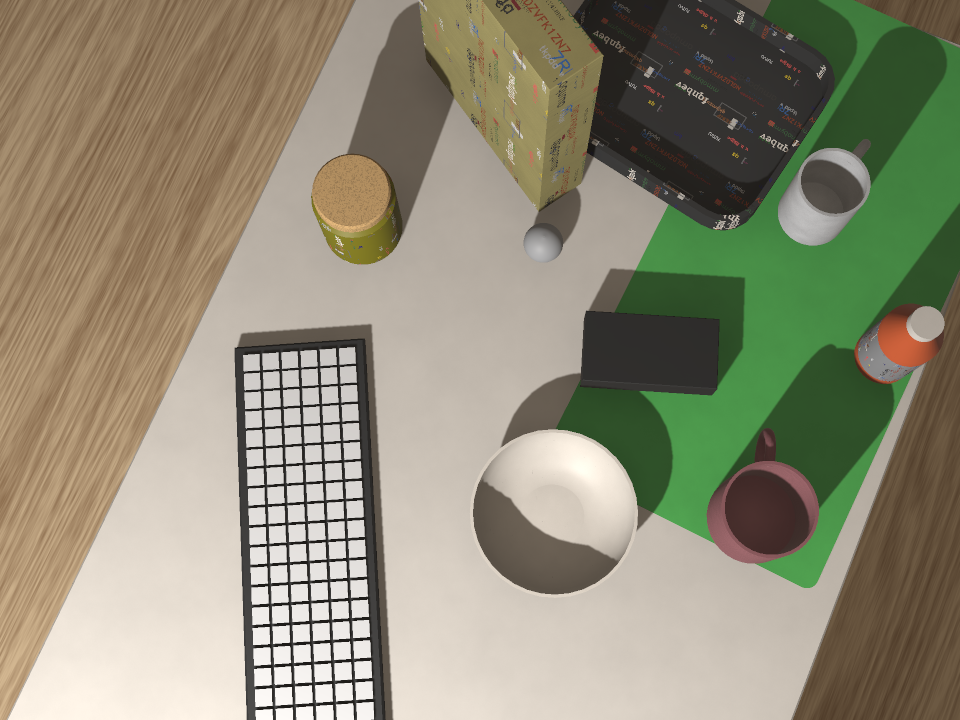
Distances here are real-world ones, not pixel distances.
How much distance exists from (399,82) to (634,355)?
0.382 metres

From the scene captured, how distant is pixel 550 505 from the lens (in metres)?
1.336

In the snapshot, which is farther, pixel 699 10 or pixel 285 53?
pixel 285 53

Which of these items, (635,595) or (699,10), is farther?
(699,10)

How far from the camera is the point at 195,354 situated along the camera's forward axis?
137.6cm

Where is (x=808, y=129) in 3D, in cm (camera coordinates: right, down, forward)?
(33.1, -23.2, 138.1)

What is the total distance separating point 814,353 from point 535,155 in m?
0.351

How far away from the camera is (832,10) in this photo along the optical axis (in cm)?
144.0

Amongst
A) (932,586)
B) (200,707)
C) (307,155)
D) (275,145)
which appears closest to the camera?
(200,707)

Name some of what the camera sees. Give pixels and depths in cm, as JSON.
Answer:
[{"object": "mug", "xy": [763, 508], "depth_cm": 133.2}, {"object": "bowl", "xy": [553, 513], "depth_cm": 133.4}]

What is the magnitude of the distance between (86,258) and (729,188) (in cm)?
120.2

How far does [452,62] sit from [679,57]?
254 mm

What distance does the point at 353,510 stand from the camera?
1325mm

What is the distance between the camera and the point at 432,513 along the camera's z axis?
134.0 cm

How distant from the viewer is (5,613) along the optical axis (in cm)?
209.7

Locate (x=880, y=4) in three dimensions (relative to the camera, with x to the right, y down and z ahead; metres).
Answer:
(0.665, -0.590, 2.276)

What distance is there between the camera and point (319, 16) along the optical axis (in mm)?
2287

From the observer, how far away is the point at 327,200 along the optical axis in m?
1.281
